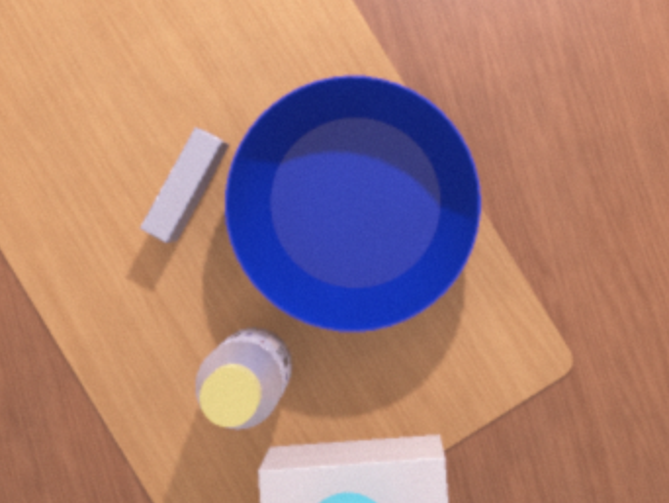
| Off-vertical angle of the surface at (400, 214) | 90° |
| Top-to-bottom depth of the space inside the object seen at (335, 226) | 0.053 m |
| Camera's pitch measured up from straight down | 4° |
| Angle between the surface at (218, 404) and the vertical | 90° |
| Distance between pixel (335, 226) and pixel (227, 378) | 0.140 m |
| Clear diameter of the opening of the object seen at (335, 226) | 0.141 m |
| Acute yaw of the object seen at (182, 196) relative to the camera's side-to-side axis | 62° |
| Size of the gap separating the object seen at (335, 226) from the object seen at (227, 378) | 0.021 m |
